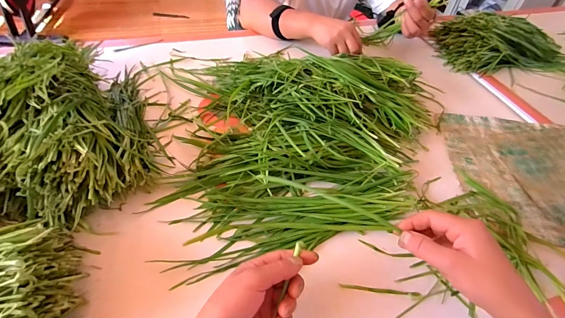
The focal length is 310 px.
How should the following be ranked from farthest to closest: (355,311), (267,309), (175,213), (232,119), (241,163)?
(232,119), (241,163), (175,213), (355,311), (267,309)

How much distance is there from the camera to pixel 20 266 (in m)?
0.286

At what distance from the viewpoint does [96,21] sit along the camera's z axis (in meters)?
2.070

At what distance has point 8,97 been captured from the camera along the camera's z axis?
0.403m

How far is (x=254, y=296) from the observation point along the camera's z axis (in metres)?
0.287

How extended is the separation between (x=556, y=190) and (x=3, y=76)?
0.848 m

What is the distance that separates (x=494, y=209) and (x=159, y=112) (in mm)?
576

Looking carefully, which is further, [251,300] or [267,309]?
[267,309]

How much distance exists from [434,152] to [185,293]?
45.7 cm

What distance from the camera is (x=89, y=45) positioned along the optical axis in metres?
0.687

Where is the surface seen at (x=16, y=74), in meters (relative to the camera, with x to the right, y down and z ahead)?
(-0.381, -0.120, 0.439)

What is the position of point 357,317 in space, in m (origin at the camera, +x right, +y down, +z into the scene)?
(0.090, 0.189, 0.366)

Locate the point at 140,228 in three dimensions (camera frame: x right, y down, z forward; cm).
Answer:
(-19.0, 9.2, 40.9)

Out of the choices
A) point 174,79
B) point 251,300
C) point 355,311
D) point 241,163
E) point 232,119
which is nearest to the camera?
point 251,300

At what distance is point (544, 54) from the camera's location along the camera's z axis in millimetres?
777

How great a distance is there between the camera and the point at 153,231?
40.8 cm

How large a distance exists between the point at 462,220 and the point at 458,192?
0.226 meters

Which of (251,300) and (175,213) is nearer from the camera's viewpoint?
(251,300)

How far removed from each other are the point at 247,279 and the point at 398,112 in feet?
1.313

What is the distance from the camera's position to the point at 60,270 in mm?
335

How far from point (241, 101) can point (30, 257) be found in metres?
0.382

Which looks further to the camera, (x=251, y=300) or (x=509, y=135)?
(x=509, y=135)

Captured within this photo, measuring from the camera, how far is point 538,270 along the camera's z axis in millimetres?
402
